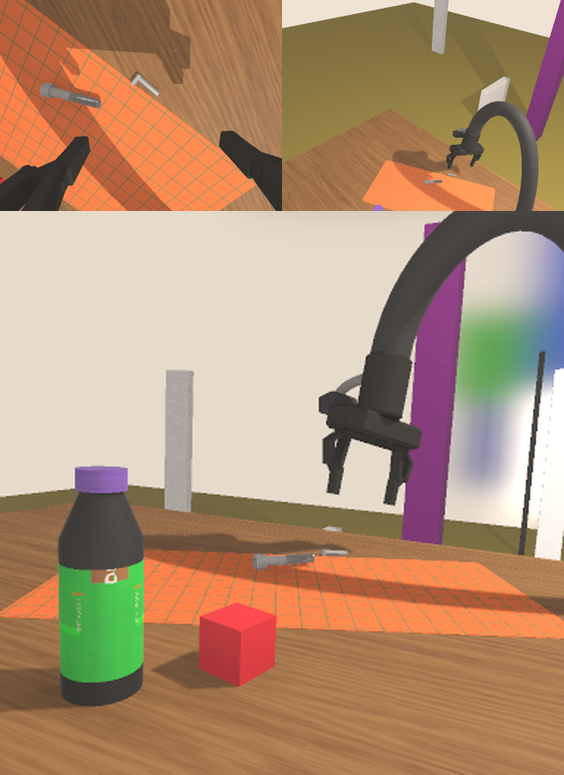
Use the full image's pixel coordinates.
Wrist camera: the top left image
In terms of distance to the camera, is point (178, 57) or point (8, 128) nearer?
point (178, 57)

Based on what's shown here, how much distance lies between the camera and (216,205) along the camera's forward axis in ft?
0.743

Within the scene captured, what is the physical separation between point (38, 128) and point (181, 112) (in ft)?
0.693

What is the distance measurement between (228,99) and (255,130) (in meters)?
0.051

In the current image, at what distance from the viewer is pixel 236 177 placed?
8.17 inches

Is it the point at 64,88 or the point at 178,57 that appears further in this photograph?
the point at 64,88

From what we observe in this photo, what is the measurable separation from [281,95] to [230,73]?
0.058m

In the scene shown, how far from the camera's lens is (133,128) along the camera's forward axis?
21.2 cm

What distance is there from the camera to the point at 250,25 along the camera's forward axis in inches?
6.14

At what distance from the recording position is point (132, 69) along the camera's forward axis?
0.621 feet

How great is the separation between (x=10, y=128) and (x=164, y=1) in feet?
0.932

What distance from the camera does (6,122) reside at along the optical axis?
0.246m

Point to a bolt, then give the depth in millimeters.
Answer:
(79,98), 196 millimeters

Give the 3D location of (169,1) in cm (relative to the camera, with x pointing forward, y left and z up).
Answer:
(16.2, -2.9, 10.6)

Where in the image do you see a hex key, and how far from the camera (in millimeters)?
(144, 84), 185 millimeters

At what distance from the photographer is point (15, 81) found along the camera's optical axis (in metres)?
0.222

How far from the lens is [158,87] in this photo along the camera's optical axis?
19.0 centimetres

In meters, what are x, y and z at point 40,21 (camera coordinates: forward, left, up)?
(0.190, 0.121, 0.101)

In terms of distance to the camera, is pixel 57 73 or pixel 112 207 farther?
pixel 112 207
